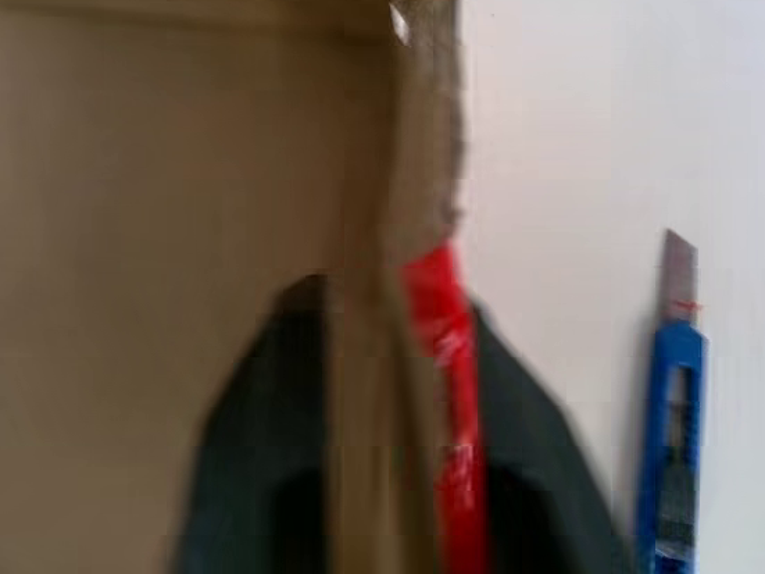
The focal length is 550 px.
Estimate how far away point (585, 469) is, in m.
0.06
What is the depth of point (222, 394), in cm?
7.0
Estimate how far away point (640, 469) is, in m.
0.17
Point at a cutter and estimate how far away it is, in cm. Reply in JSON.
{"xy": [664, 427], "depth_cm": 16.7}
